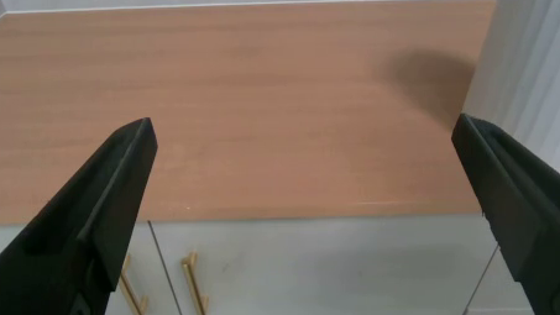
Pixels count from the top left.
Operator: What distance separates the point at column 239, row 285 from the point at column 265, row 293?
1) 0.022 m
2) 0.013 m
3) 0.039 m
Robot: 3
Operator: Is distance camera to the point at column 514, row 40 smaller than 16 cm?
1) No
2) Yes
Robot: 1
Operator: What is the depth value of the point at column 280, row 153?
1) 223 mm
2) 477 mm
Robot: 2
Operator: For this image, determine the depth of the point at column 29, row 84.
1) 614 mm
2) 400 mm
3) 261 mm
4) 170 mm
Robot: 1
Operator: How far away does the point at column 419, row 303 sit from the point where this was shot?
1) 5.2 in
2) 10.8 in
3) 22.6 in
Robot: 3
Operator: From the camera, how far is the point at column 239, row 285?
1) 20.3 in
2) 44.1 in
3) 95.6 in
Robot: 1
